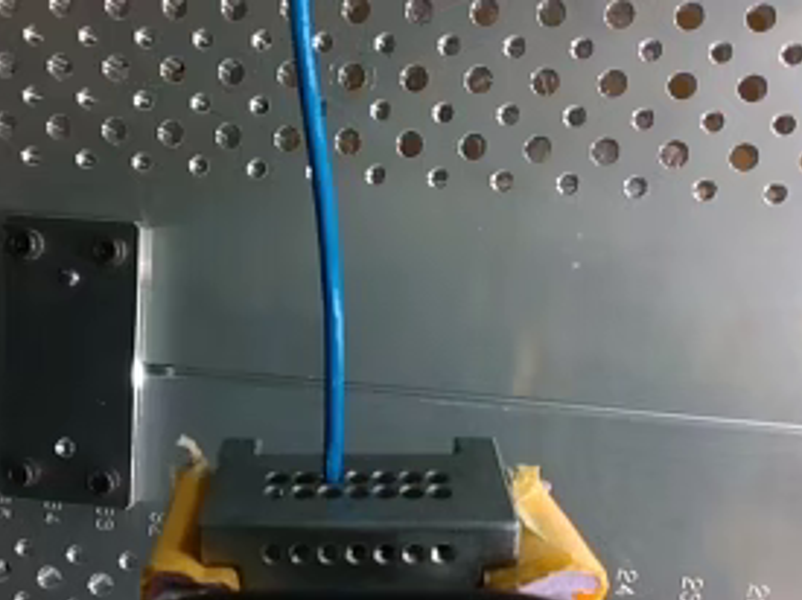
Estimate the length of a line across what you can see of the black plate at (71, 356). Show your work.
True span ≈ 9.8 cm
Edges: (59, 499), (72, 220)
Span in the image = √((72 - 59)² + (499 - 220)²) = 279 px
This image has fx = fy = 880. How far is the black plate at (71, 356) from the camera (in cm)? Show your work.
Distance from the camera = focal length · true span / span in the image = 880 · 9.8 / 279 = 30.9 cm
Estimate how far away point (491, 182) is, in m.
0.277
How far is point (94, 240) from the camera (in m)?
0.298
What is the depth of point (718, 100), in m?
0.262
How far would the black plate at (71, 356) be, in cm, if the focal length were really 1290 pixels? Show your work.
Distance from the camera = focal length · true span / span in the image = 1290 · 9.8 / 279 = 45.3 cm
